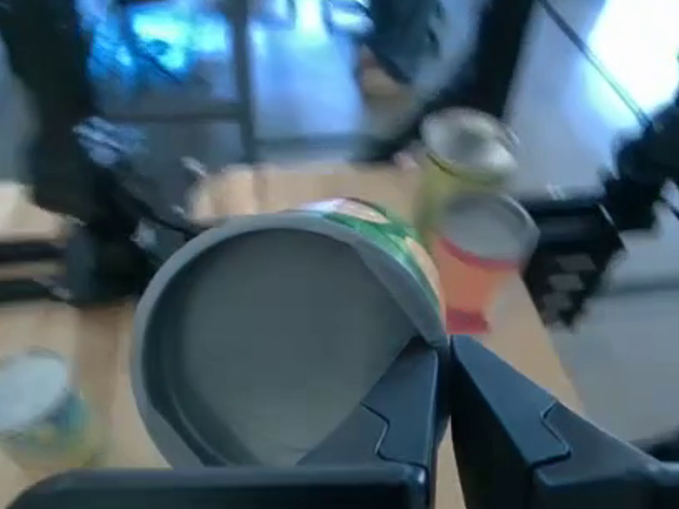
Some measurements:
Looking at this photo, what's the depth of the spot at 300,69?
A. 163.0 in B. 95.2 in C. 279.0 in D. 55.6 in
B.
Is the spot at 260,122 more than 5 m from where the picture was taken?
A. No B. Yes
A.
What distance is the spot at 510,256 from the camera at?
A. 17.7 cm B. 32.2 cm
B.
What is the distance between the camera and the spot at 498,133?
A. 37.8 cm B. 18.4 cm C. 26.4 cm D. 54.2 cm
A.
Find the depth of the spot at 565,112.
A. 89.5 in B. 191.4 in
A.
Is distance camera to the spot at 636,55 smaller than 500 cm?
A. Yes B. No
A.
